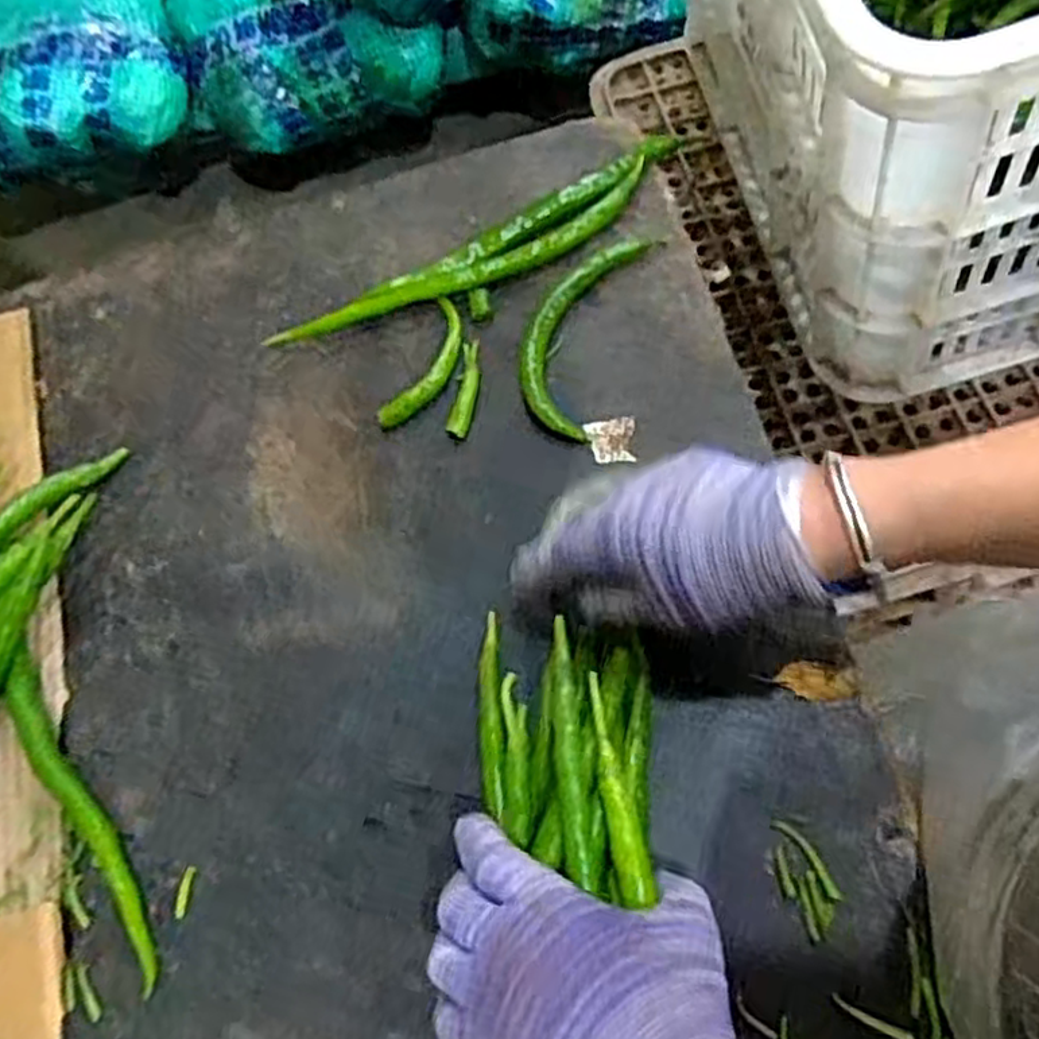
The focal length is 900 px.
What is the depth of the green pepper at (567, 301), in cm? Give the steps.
Edges: (635, 238), (568, 442)
Actual size ≈ 12.5 cm
Apparent size = √((635 − 568)² + (442 − 238)²) = 215 px
Depth = focal length × actual size ÷ apparent size = 900 × 12.5 ÷ 215 = 52.3 cm
